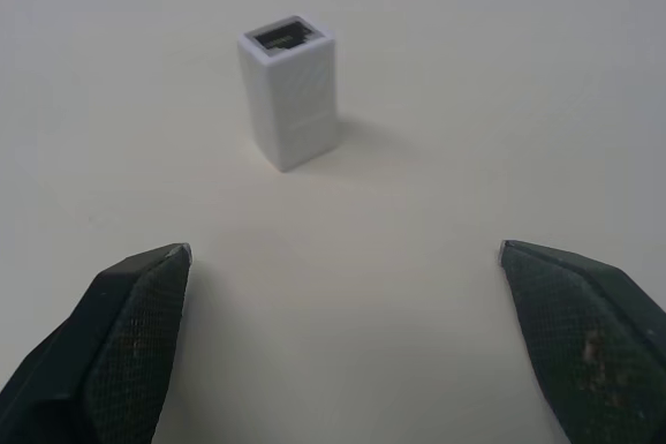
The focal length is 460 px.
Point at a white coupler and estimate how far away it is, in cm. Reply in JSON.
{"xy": [290, 106], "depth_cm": 11.3}
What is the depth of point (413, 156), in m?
0.127
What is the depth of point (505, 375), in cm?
8.9
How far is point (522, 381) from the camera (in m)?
0.088
